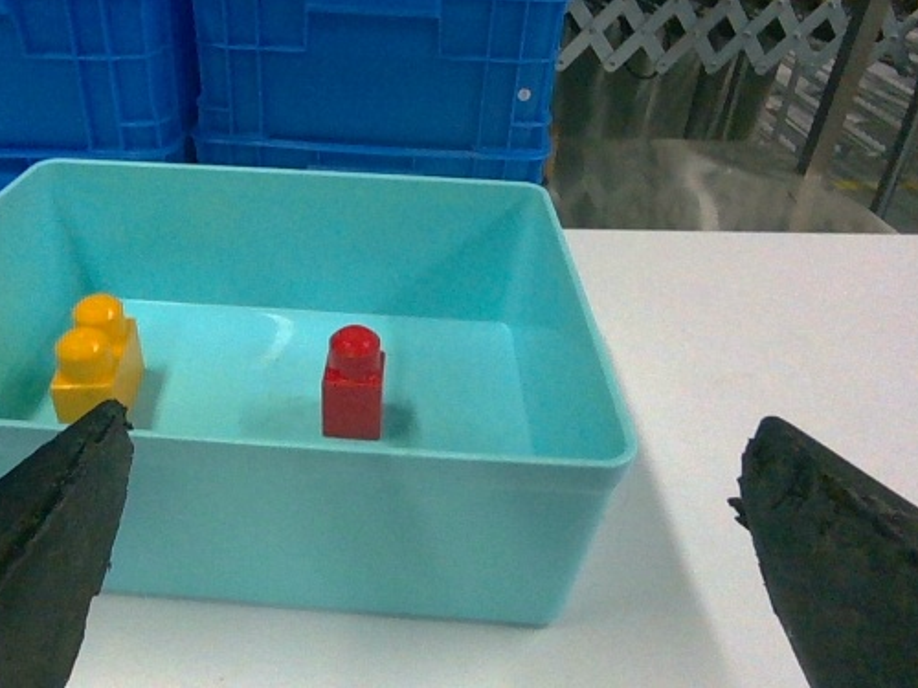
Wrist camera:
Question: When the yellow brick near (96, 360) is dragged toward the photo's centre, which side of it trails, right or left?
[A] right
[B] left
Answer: B

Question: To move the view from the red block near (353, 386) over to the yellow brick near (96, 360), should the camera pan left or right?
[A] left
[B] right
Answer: A

